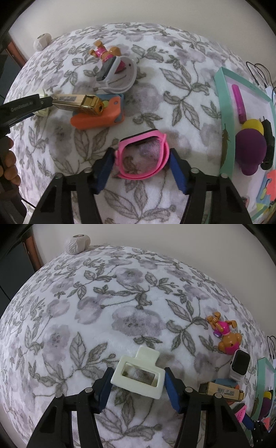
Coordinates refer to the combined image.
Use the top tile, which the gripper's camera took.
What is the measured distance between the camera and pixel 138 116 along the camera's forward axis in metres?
0.136

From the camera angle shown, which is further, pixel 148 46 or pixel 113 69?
pixel 148 46

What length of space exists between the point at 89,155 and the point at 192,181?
11.9cm

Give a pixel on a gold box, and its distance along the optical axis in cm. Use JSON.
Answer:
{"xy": [77, 101], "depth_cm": 10.3}

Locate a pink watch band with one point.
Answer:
(136, 176)

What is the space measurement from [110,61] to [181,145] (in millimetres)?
135

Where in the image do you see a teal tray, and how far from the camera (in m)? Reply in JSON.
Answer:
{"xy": [223, 103], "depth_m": 0.122}

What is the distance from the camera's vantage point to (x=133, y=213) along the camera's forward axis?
86 millimetres

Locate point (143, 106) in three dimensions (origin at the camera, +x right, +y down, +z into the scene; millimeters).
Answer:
(7, -8, 141)

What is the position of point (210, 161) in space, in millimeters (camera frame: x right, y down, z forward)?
(94, 62, 105)

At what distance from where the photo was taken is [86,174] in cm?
6.5

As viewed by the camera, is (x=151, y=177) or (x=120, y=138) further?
(x=120, y=138)

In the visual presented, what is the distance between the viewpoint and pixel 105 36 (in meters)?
0.237

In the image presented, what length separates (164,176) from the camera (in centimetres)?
10.4

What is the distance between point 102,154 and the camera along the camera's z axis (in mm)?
118

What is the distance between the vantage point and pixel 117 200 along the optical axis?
9.4 centimetres

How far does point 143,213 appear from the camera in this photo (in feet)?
0.279

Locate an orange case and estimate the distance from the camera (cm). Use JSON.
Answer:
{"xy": [98, 118], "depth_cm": 11.4}

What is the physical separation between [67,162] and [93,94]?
10.9cm

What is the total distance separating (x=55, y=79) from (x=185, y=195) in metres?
0.319

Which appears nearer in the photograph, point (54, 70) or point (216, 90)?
point (216, 90)
